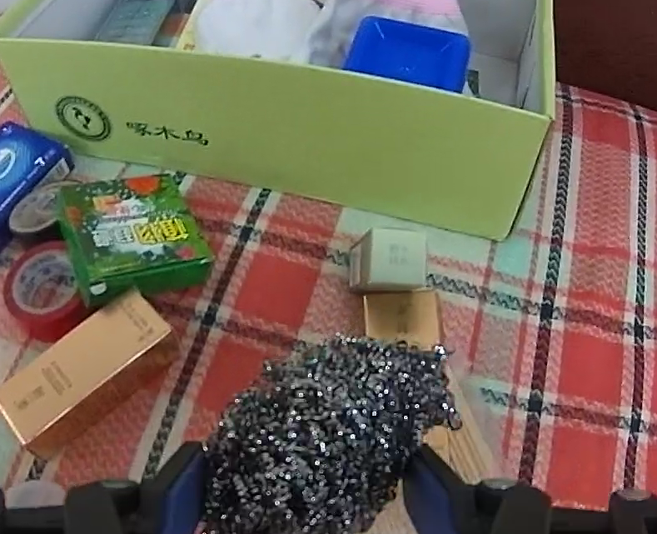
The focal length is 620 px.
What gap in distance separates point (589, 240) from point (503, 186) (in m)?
0.075

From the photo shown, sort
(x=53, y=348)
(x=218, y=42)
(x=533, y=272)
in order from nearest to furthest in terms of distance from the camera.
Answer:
1. (x=53, y=348)
2. (x=533, y=272)
3. (x=218, y=42)

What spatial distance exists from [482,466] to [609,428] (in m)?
0.068

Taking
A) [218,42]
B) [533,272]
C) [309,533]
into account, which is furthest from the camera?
[218,42]

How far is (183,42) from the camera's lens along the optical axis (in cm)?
33.5

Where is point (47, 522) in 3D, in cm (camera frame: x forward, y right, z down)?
(8.1, -4.2, 3.8)

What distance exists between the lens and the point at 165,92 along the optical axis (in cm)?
27.9

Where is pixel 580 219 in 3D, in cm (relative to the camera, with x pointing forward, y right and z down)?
(31.8, 13.8, -2.7)

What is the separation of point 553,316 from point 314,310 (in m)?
0.117

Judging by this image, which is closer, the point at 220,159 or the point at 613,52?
the point at 220,159

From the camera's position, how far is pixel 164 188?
0.301m

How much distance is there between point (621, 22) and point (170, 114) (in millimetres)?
283

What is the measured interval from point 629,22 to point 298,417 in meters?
0.351

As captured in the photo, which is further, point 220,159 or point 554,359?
point 220,159

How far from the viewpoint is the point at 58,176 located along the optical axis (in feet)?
1.055

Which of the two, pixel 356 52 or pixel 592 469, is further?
pixel 356 52

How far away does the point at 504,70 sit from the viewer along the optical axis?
1.238ft

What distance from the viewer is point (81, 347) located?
0.805 feet

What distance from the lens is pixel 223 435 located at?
0.130 metres

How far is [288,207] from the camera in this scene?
31.9 cm

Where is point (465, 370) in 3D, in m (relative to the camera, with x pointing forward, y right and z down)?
(0.273, 0.063, 0.046)

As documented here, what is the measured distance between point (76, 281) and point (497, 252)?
20.7 centimetres

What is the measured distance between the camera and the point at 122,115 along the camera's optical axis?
301 mm
